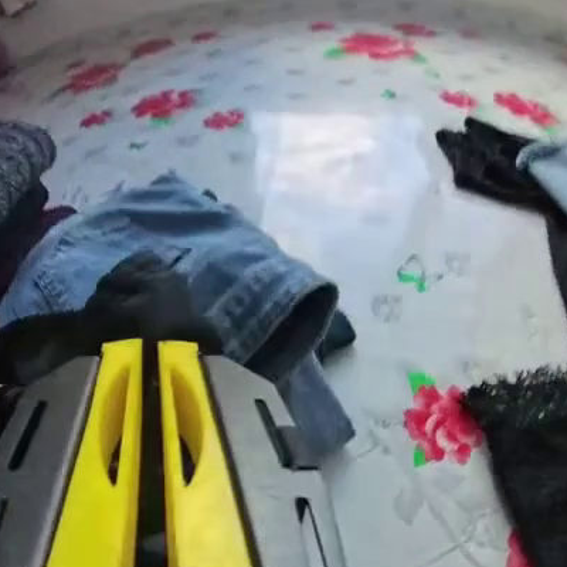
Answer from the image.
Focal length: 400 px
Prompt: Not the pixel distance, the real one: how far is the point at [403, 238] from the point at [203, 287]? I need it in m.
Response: approximately 0.32 m

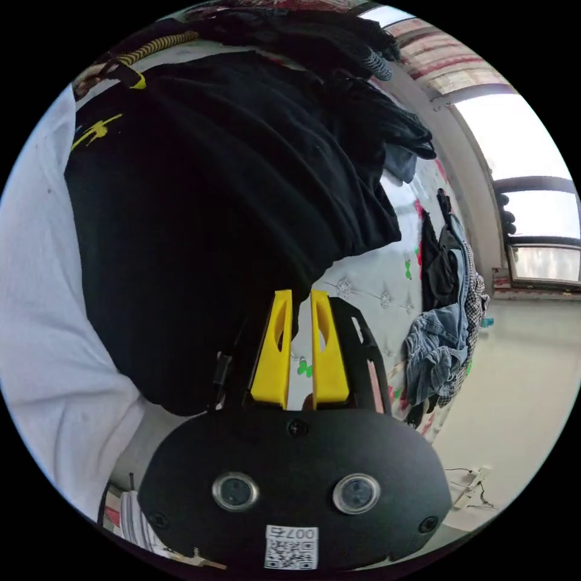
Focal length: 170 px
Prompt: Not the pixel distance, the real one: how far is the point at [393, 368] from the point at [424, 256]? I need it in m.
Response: approximately 0.36 m

